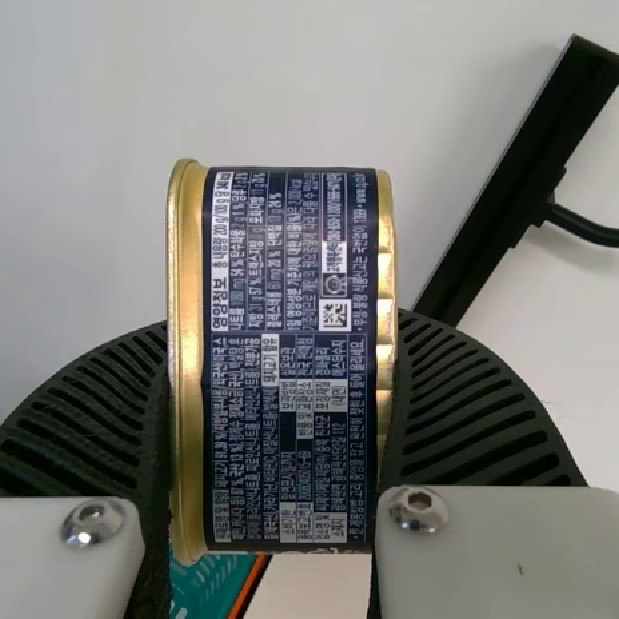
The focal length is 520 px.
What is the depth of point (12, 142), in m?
0.583
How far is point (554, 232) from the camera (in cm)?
46.9
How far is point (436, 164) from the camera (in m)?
0.458
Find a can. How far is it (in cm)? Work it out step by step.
Location: (290, 360)
Opposite edges: (282, 168), (282, 551)
Size in the image = 551 - 168 = 383 px
Real size: about 8.0 cm
Distance = focal length * real size / size in the image = 520 * 8.0 / 383 = 10.9 cm
